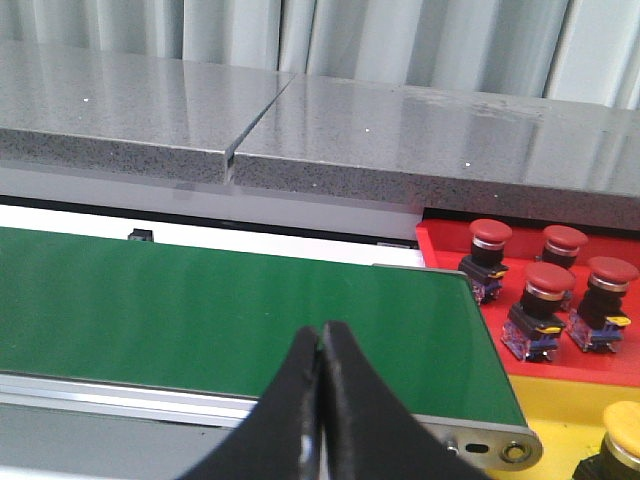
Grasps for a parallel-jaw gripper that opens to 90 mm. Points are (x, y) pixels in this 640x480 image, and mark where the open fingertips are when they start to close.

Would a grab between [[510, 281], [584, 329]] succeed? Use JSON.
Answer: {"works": true}

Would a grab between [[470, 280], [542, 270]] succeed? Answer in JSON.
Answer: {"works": false, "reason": "misses"}

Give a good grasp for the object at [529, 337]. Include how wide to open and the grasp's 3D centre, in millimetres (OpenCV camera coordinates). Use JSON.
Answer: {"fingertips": [[501, 293], [580, 319]], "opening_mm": 59, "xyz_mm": [177, 62, 394]}

